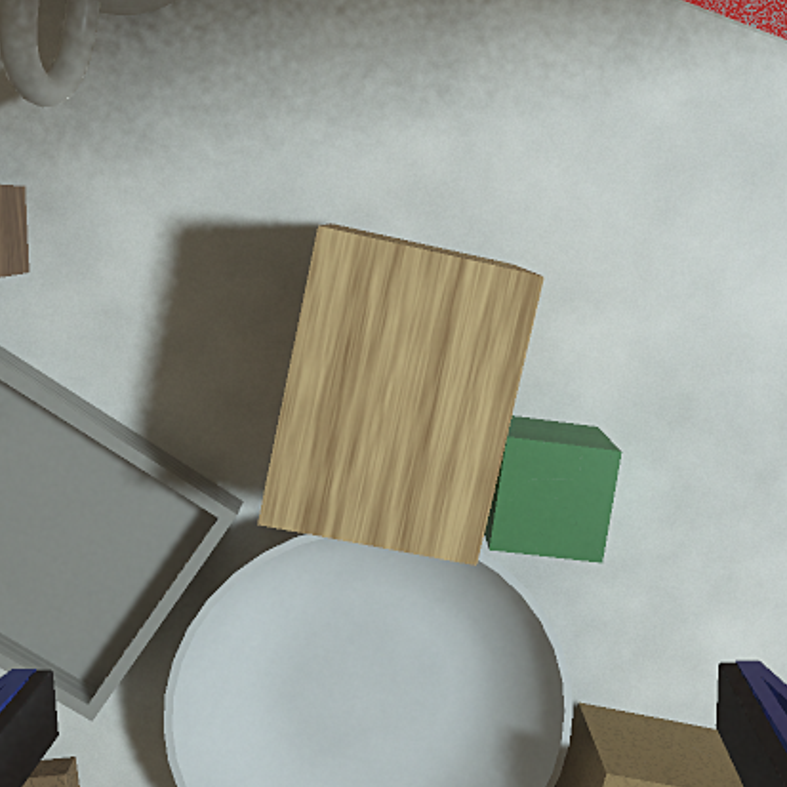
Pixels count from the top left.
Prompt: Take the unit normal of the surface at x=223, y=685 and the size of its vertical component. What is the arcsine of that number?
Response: About 54°.

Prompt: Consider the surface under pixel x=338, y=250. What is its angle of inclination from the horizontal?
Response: About 0°.

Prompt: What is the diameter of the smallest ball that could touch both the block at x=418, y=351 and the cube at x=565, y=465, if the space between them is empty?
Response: About 0.5 cm.

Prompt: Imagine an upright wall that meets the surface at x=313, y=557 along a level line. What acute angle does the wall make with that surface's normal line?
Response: About 44°.

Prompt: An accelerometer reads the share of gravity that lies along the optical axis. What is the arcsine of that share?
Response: About 80°.

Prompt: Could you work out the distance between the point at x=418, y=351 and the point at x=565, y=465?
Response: About 7.3 cm.

